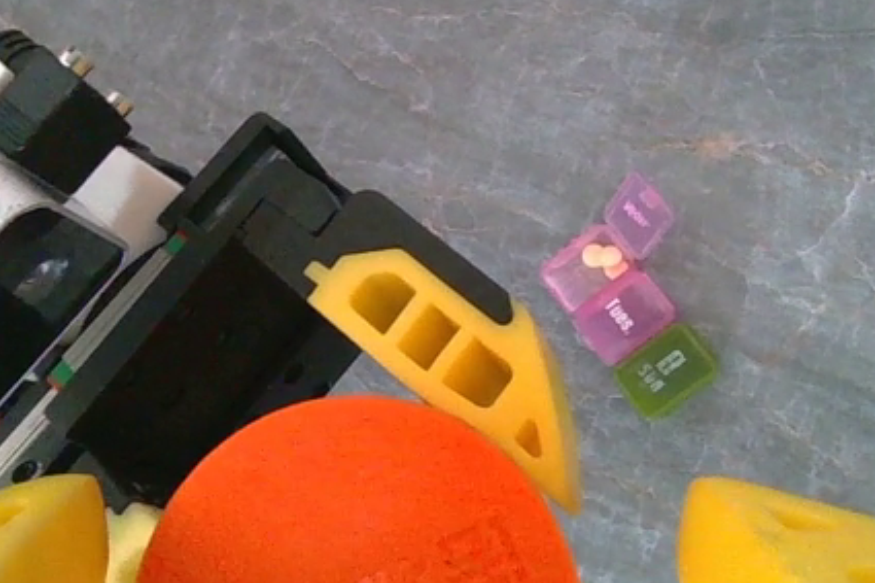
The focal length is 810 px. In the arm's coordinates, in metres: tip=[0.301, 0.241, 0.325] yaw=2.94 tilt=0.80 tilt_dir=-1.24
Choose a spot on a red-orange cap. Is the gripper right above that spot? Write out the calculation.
Red-orange cap: at (359, 565)
Where the gripper would land: (394, 514)
Error right in the picture ≈ -0.002 m
Error up in the picture ≈ -0.005 m
Picture right, in the arm's axes = (cos(yaw), sin(yaw)) = (cos(2.94), sin(2.94)) = (-0.980, 0.200)
Picture up, in the arm's axes = (-sin(yaw), cos(yaw)) = (-0.200, -0.980)
Move = error right × picture right + error up × picture up = -0.002 × (-0.980, 0.200) + (-0.005) × (-0.200, -0.980) = (0.003, 0.004) m
Target = tip + move = (0.301, 0.241) + (0.003, 0.004) = (0.304, 0.245) m
Length of the move = √(0.003² + 0.004²) = 0.005 m
Lined up (within 0.02 m)? 0.005 < 0.02, so yes
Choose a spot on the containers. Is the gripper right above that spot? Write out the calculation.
Containers: at (631, 291)
Where the gripper would land: (394, 514)
Error right in the picture ≈ -0.027 m, after correcting for the viewing angle (in raw pixels, the point is right of the landing spot)
Error up in the picture ≈ 0.056 m
Picture right, in the arm's axes = (cos(yaw), sin(yaw)) = (cos(2.94), sin(2.94)) = (-0.980, 0.200)
Picture up, in the arm's axes = (-sin(yaw), cos(yaw)) = (-0.200, -0.980)
Move = error right × picture right + error up × picture up = -0.027 × (-0.980, 0.200) + 0.056 × (-0.200, -0.980) = (0.015, -0.060) m
Target = tip + move = (0.301, 0.241) + (0.015, -0.060) = (0.316, 0.181) m
Length of the move = √(0.015² + (-0.060)²) = 0.062 m
Lined up (within 0.02 m)? 0.062 ≥ 0.02, so no
